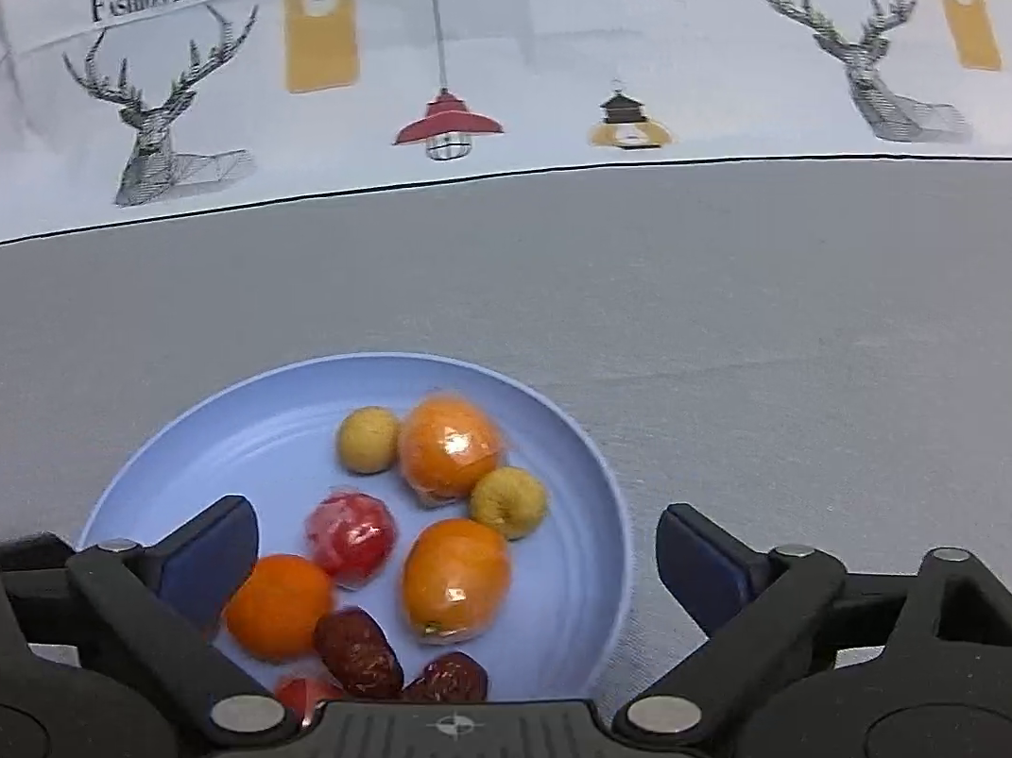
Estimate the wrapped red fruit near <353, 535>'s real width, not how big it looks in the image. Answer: 31 mm
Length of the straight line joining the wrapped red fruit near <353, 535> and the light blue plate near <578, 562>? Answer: 78 mm
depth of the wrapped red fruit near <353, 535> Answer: 229 mm
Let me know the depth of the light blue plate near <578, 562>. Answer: 235 mm
